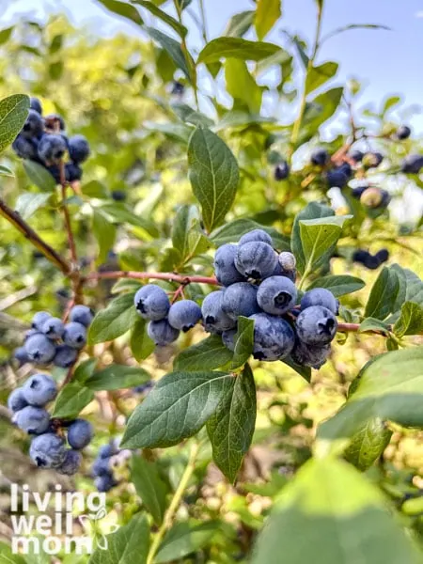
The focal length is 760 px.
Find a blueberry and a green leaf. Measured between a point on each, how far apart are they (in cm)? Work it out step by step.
Blueberry: pixel (272, 337), depth ≈ 23.7 cm
Green leaf: pixel (233, 424), depth ≈ 25.4 cm
Difference across the image ≈ 3.2 cm
Depth difference = 25.4 − 23.7 = 1.7 cm
Distance = √(difference across the image² + depth difference²) = √(3.2² + 1.7²) = 3.6 cm
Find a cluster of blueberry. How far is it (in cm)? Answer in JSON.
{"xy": [48, 427], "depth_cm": 33.2}
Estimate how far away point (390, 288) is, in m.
0.279
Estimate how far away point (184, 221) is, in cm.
32.3
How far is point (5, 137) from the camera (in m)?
0.268
